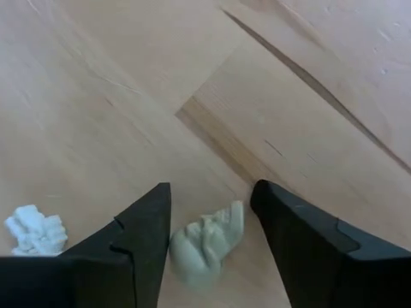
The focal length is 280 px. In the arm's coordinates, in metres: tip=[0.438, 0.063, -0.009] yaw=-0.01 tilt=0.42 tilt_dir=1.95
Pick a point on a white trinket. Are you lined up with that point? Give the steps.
White trinket: at (36, 231)
Spot straight below the gripper: (223, 199)
Offset right in the picture ≈ -0.071 m
Offset up in the picture ≈ -0.013 m
Picture right, in the arm's axes = (cos(yaw), sin(yaw)) = (cos(-0.01), sin(-0.01)) = (1.000, -0.010)
Picture up, in the arm's axes = (-sin(yaw), cos(yaw)) = (0.010, 1.000)
Move = offset right * picture right + offset up * picture up = -0.071 * (1.000, -0.010) + (-0.013) * (0.010, 1.000) = (-0.071, -0.012) m
New position = tip + move = (0.438, 0.063) + (-0.071, -0.012) = (0.367, 0.051) m
Length of the move = sqrt((-0.071)^2 + (-0.012)^2) = 0.072 m
Lined up (within 0.02 m)? 0.072 >= 0.02, so no
